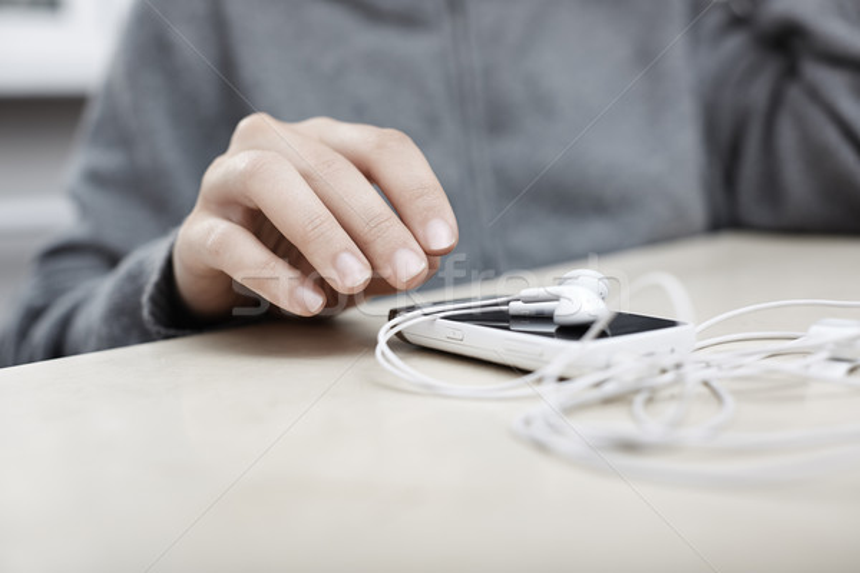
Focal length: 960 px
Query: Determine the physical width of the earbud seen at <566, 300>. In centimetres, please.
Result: 1.7
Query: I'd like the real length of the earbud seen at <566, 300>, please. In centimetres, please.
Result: 3.5
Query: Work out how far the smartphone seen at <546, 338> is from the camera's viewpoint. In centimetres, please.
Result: 30.4
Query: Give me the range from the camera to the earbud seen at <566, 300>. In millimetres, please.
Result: 319
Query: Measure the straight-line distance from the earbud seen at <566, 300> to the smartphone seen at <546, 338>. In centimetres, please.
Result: 2.1
